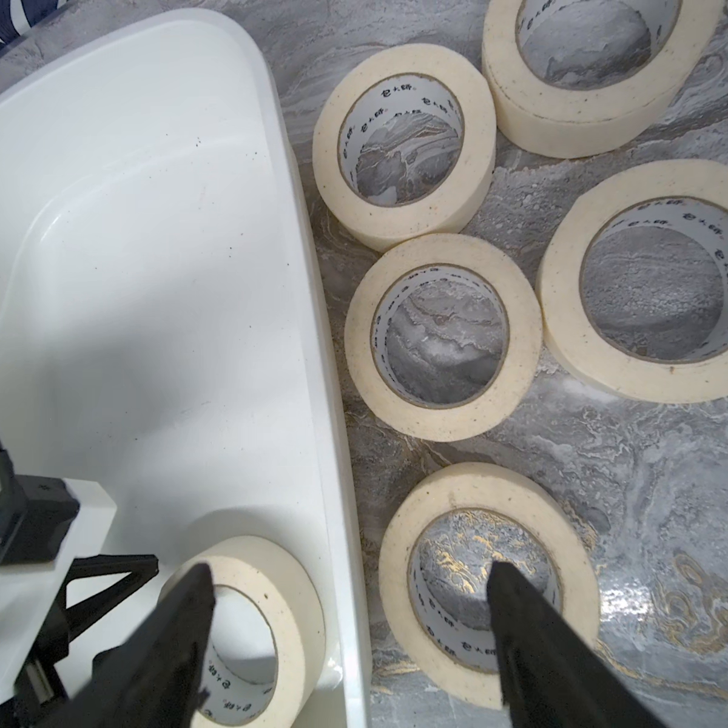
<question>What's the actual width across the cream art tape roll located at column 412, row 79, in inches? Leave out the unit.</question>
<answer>4.5</answer>
